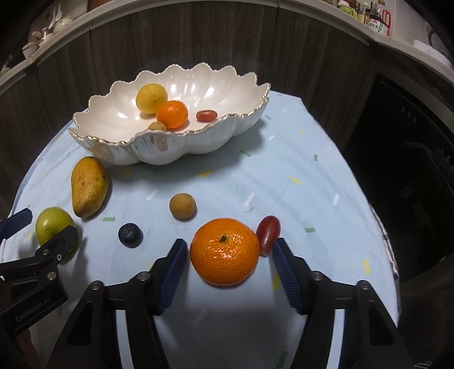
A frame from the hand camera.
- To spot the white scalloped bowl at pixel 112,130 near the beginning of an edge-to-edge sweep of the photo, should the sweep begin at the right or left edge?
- Left
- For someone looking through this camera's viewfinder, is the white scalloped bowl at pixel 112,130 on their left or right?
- Left
